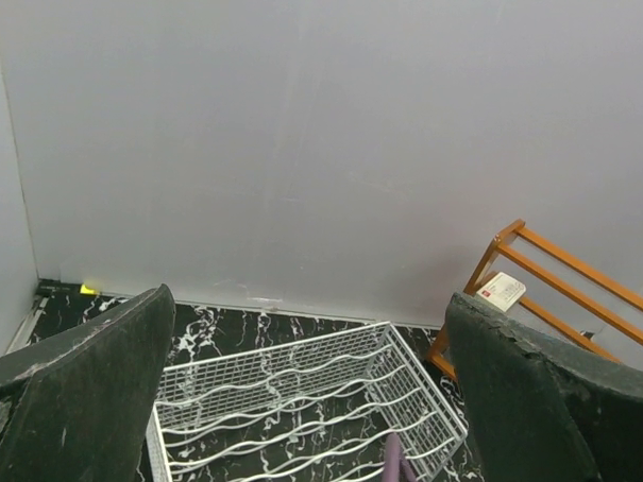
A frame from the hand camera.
Prompt: Could you estimate how far pixel 273,428 is from the camera? In m, please.
Response: Roughly 0.695 m.

Prompt: Distance from camera to pixel 554,467: does it exceed 0.2 m? True or false?
Response: False.

Prompt: How far off is pixel 170,306 from whoever took this picture? In m, please.
Response: Roughly 0.148 m.

Prompt: is pixel 222,151 more distant from the lens than pixel 54,10
True or false?
Response: True.

Prompt: please estimate depth for pixel 45,220
In m, please.
Response: Roughly 0.749 m.

Prompt: what's the real distance pixel 121,166 to pixel 273,428
In m, please.
Response: Roughly 0.467 m.

